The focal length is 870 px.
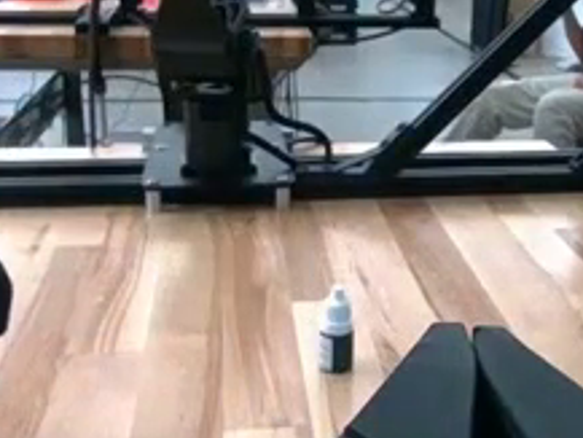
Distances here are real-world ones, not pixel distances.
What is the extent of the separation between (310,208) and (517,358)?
66.6 centimetres

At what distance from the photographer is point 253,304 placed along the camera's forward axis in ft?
1.90

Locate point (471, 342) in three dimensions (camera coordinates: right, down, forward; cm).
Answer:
(2.1, 1.4, 9.7)

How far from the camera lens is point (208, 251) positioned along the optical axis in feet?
2.19

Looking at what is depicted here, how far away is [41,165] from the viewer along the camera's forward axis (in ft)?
2.68

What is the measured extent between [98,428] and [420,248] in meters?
0.30

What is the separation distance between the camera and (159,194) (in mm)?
758

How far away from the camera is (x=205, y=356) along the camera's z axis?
0.52 meters

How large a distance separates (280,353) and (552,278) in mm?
213

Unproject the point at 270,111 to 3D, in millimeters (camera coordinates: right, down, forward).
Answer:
(-17, -97, 797)

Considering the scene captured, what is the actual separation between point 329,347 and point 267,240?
0.20 metres

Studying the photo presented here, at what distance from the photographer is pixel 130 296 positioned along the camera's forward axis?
1.948 ft

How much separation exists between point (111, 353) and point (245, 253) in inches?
6.39

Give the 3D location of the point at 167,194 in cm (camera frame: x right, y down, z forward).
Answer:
(-10.2, -2.0, 76.0)

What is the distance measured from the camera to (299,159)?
802mm

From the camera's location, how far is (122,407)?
46.8 cm

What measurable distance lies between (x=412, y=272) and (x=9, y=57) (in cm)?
70.0

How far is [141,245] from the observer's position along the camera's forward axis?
0.68 meters
